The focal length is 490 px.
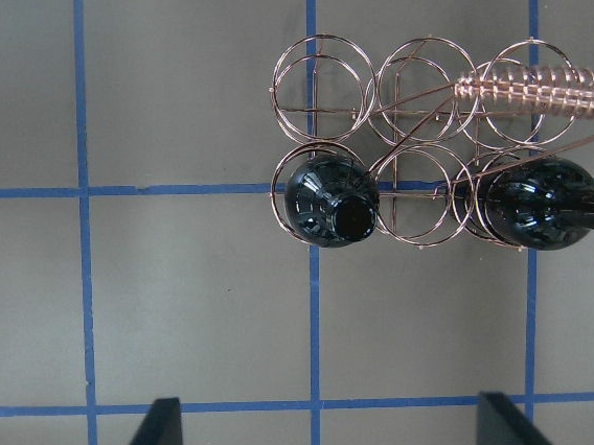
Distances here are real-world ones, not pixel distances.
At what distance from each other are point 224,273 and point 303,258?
8.7 cm

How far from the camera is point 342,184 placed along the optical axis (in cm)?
34.0

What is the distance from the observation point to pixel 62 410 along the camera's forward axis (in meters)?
0.52

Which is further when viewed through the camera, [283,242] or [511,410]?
[283,242]

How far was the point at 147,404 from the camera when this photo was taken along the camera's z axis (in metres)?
0.53

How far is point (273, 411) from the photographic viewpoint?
0.53 metres

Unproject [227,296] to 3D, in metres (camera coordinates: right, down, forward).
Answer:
(-0.075, 0.079, 0.522)

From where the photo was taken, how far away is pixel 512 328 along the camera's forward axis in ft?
1.75

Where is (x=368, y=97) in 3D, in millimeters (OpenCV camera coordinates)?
(76, -133, 520)

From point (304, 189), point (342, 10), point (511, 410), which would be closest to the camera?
point (511, 410)

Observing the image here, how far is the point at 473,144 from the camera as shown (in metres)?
0.52

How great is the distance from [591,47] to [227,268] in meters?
0.45

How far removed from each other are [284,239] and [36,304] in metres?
0.28

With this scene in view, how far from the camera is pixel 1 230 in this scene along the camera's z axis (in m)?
0.51

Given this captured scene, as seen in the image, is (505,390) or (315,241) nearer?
(315,241)

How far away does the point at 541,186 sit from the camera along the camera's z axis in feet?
1.17

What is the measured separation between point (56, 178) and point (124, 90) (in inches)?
4.62

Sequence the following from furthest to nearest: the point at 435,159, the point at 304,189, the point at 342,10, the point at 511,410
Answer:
the point at 342,10 → the point at 435,159 → the point at 304,189 → the point at 511,410

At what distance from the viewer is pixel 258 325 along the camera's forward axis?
52.5 centimetres

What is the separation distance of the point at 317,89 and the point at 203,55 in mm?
124

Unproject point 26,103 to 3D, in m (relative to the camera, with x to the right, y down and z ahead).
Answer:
(-0.283, -0.124, 0.505)

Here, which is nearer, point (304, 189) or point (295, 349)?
point (304, 189)

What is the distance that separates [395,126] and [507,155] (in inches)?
4.48
